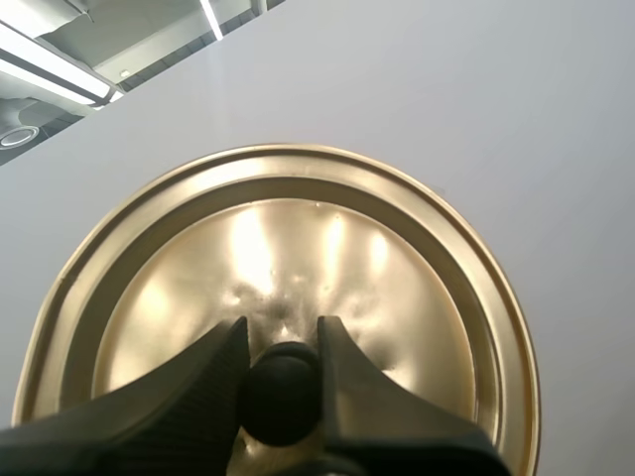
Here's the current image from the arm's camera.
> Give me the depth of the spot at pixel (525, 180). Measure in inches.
The depth of the spot at pixel (525, 180) is 12.0 in.
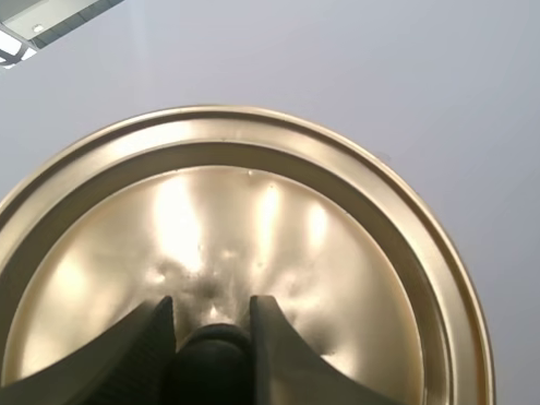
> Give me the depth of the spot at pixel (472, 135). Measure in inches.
The depth of the spot at pixel (472, 135) is 12.6 in.
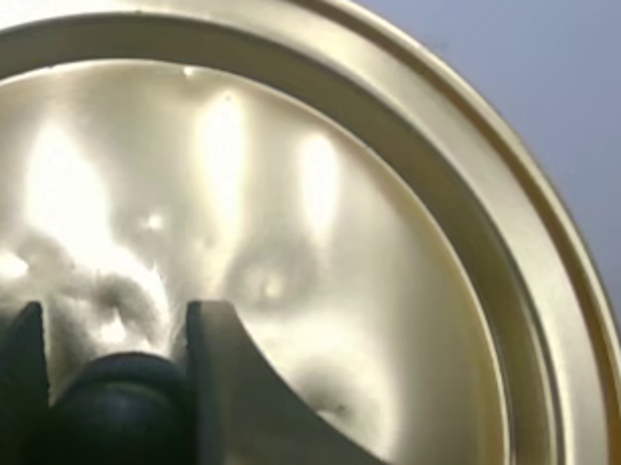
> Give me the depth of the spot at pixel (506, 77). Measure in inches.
The depth of the spot at pixel (506, 77) is 15.4 in.
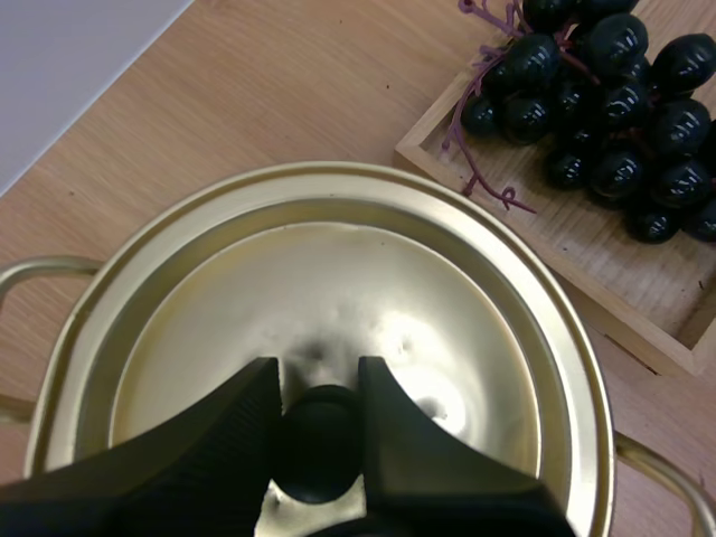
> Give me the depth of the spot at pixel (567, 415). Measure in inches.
The depth of the spot at pixel (567, 415) is 5.2 in.
